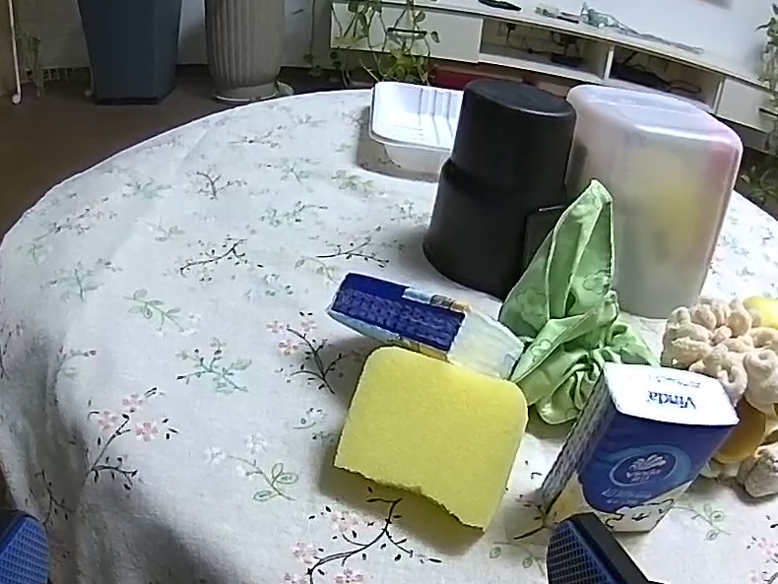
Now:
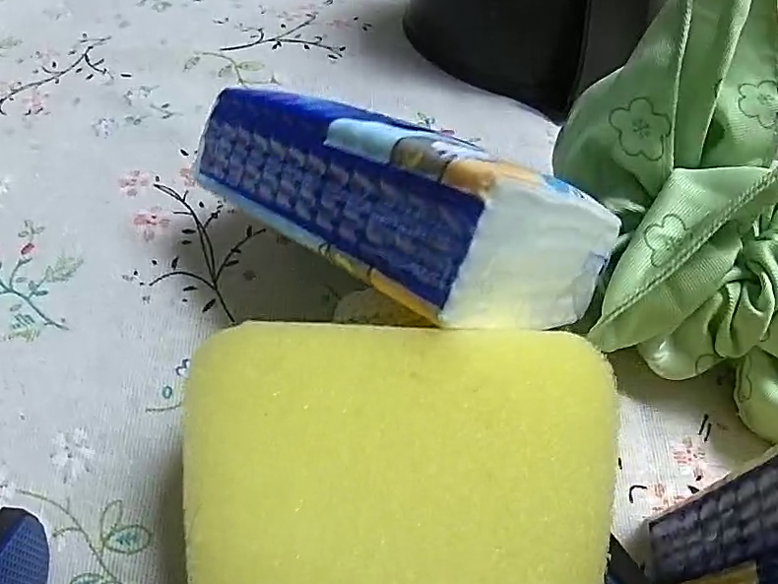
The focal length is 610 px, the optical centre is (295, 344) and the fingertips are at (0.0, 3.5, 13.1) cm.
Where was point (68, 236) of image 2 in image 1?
[241, 349]
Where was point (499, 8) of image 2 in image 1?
[477, 239]
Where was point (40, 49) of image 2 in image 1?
[201, 240]
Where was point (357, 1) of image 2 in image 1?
[396, 229]
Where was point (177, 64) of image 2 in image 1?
[291, 263]
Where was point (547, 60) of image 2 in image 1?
[504, 268]
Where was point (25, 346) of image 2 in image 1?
[224, 397]
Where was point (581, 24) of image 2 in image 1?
[523, 247]
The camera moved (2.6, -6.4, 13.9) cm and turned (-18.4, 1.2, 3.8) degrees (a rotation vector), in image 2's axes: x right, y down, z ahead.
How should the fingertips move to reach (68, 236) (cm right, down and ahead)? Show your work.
Match in image 1: (241, 349)
Lens distortion: too large to triangulate
Estimated depth ~ 15.6 cm
Right of the camera ~ -6.2 cm
Down from the camera ~ -2.9 cm
From the fingertips = (right, down, depth) - fingertips = (-6.2, -2.9, 15.6) - (0.0, 3.5, 13.1) = (-6.2, -6.4, 2.5) cm
Would closing now pinch that exact spot? no
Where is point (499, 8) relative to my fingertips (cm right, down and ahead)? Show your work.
Match in image 1: (477, 239)
Lens distortion: too large to triangulate
Estimated depth ~ 17.2 cm
Right of the camera ~ 6.8 cm
Down from the camera ~ -11.2 cm
From the fingertips = (right, down, depth) - fingertips = (6.8, -11.2, 17.2) - (0.0, 3.5, 13.1) = (6.8, -14.7, 4.1) cm
Would closing now pinch that exact spot? no
